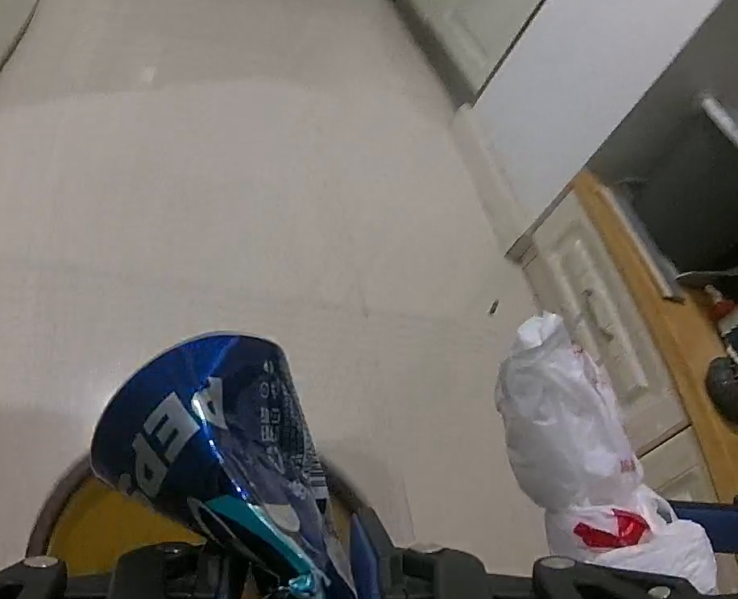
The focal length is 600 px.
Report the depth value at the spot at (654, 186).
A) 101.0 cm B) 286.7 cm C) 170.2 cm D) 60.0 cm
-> A) 101.0 cm
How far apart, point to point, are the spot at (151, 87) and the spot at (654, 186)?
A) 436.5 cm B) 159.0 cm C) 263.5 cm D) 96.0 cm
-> D) 96.0 cm
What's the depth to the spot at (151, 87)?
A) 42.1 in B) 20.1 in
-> A) 42.1 in
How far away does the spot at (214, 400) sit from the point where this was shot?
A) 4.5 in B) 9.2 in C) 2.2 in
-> A) 4.5 in
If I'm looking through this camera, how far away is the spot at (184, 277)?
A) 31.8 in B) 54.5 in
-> A) 31.8 in
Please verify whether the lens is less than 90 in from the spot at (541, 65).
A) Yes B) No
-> A) Yes
